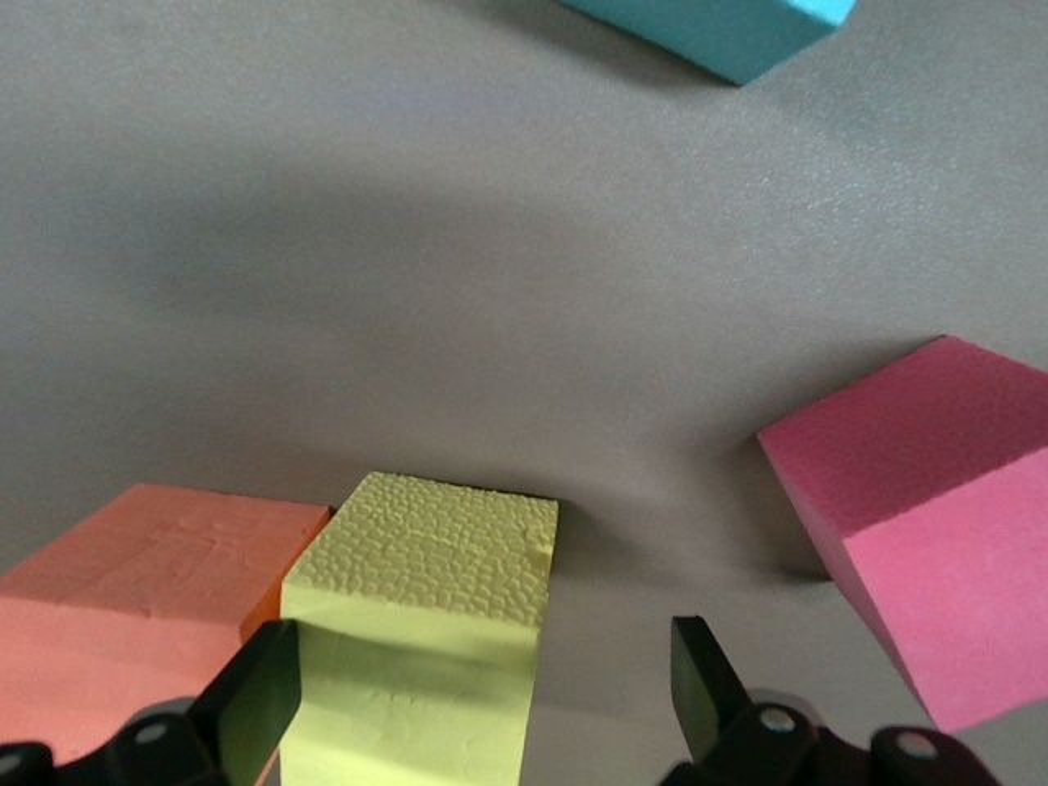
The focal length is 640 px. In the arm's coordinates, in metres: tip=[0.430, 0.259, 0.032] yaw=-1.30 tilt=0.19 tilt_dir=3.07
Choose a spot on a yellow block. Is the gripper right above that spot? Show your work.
Yellow block: at (416, 641)
Spot straight below the gripper: (486, 626)
Error right in the picture ≈ -0.011 m
Error up in the picture ≈ 0.017 m (as if seen from straight overhead; perspective puts the point's pixel below the landing spot)
Picture right, in the arm's axes = (cos(yaw), sin(yaw)) = (cos(-1.30), sin(-1.30)) = (0.267, -0.964)
Picture up, in the arm's axes = (-sin(yaw), cos(yaw)) = (0.964, 0.267)
Move = error right × picture right + error up × picture up = -0.011 × (0.267, -0.964) + 0.017 × (0.964, 0.267) = (0.013, 0.015) m
Target = tip + move = (0.430, 0.259) + (0.013, 0.015) = (0.443, 0.274) m
Length of the move = √(0.013² + 0.015²) = 0.01985 m
Lined up (within 0.02 m)? 0.01985 < 0.02, so yes
